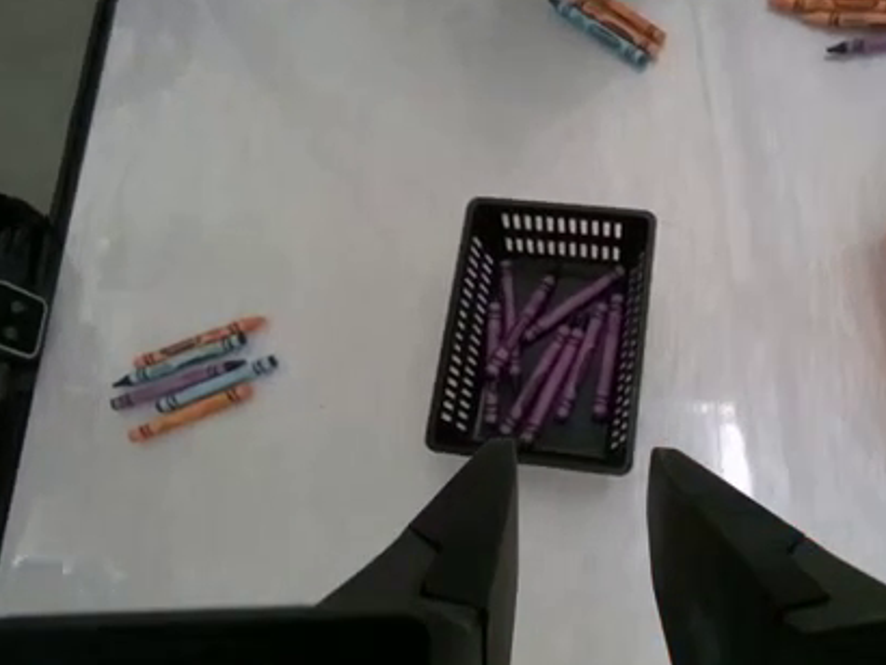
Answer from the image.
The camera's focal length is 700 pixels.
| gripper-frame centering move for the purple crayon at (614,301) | 50 mm to the right, then 66 mm down. |
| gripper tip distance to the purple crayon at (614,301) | 337 mm. |
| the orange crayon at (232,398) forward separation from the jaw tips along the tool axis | 318 mm. |
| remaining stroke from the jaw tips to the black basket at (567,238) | 335 mm. |
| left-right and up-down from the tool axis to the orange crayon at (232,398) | 196 mm to the left, then 129 mm down. |
